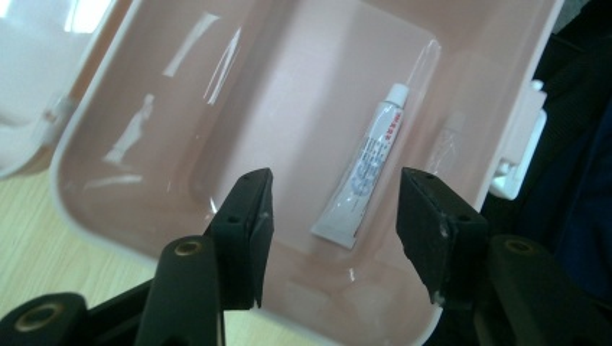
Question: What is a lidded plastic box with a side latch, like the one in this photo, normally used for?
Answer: It is normally used for storing and carrying small items.

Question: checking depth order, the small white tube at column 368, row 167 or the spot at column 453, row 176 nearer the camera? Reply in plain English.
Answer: The spot at column 453, row 176 is nearer.

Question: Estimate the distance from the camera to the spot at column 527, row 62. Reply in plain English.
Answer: The depth is 13.0cm.

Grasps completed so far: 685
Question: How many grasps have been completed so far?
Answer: So far, 685 grasps have been completed.

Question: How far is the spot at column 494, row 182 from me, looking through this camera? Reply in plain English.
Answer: Looks like 13.9cm.

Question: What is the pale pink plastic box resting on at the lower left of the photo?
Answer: The box is resting on a light wood-look surface.

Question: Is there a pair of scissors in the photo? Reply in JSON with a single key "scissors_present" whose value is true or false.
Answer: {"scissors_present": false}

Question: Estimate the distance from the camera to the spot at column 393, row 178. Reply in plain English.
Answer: Roughly 24.8cm.

